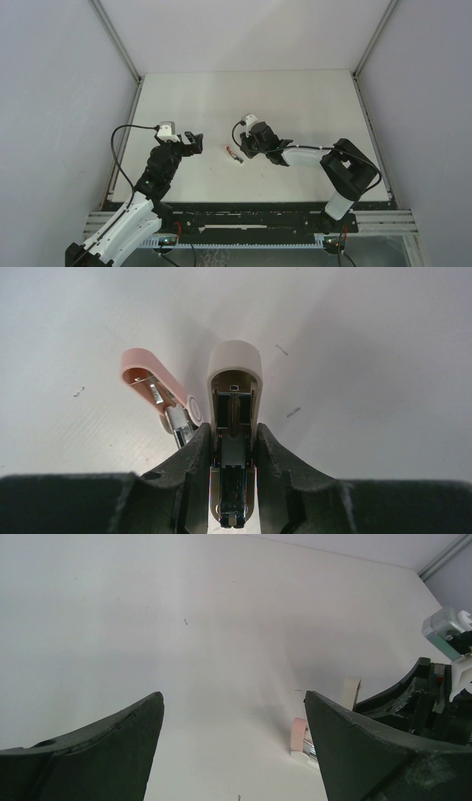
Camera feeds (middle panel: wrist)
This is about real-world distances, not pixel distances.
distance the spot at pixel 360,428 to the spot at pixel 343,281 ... 0.119 m
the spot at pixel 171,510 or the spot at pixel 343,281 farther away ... the spot at pixel 343,281
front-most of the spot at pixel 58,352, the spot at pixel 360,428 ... the spot at pixel 360,428
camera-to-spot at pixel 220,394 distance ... 0.099 m
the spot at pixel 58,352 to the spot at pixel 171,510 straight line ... 0.247 m
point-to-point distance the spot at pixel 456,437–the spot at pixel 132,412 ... 0.259 m
